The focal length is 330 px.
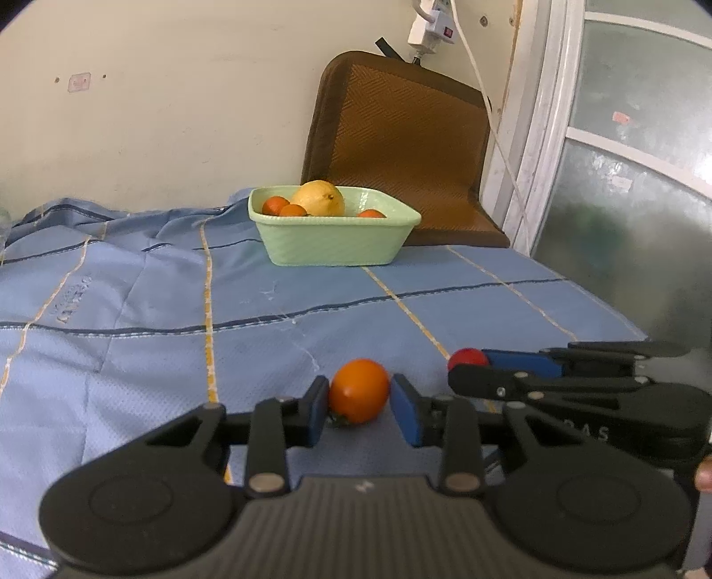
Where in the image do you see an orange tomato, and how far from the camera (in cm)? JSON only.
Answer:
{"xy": [359, 397], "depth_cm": 14.2}

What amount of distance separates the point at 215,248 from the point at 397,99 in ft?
1.144

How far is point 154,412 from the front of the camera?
138 millimetres

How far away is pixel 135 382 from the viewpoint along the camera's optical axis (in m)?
0.150

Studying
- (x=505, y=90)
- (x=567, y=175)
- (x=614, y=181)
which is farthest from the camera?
(x=505, y=90)

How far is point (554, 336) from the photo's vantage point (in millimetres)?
280

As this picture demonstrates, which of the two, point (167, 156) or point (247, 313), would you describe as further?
point (167, 156)

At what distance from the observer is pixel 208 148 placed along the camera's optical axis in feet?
1.242

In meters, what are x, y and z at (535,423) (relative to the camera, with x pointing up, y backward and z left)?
(-0.034, -0.083, -0.050)

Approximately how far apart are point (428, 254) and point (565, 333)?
194 mm

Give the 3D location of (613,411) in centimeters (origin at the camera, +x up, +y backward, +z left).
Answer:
(-3.9, -9.3, -9.2)

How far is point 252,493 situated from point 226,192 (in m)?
0.456

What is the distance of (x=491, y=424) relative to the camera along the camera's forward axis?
3.58 inches

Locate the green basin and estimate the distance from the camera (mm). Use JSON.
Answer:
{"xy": [331, 248], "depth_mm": 309}

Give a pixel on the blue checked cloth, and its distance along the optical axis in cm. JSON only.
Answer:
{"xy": [133, 321], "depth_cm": 19.4}

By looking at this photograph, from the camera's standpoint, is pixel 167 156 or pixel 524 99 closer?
pixel 167 156

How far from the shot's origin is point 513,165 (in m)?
0.604

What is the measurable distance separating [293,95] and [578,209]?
0.522m

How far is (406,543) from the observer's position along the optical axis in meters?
0.043

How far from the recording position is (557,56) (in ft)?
1.437
